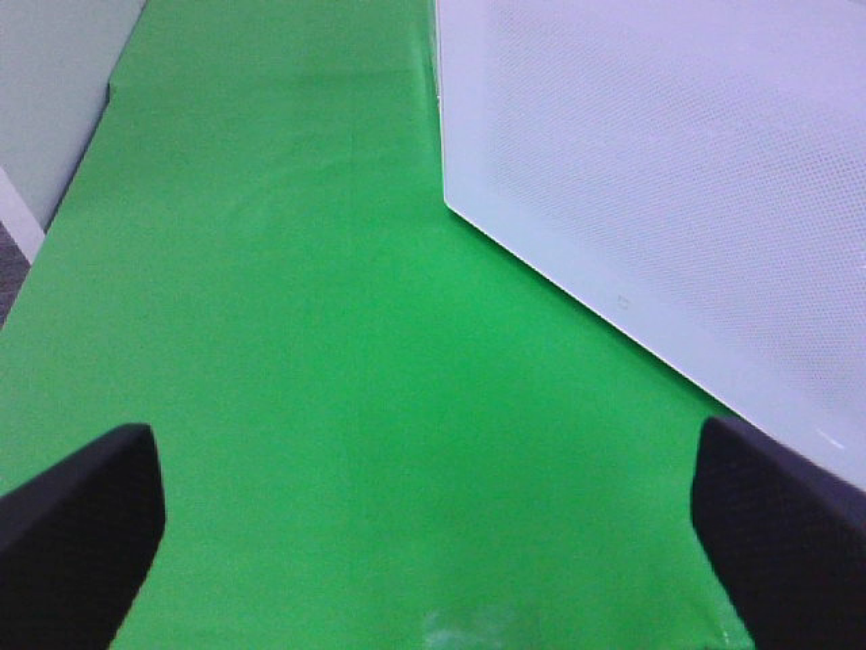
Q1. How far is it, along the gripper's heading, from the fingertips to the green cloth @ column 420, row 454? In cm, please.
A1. That'd be 24.6 cm.

